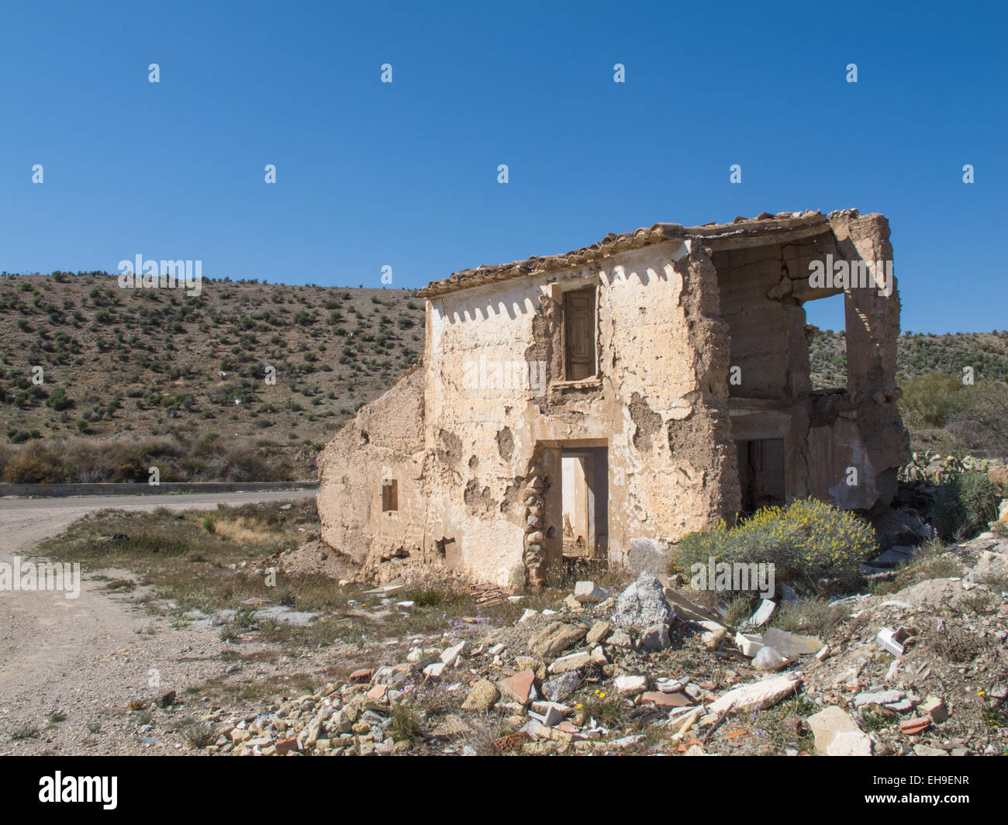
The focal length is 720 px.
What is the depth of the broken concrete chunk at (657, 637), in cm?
644.1
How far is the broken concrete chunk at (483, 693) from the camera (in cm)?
582.8
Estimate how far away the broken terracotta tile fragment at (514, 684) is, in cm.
585.4
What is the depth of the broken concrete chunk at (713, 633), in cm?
661.3
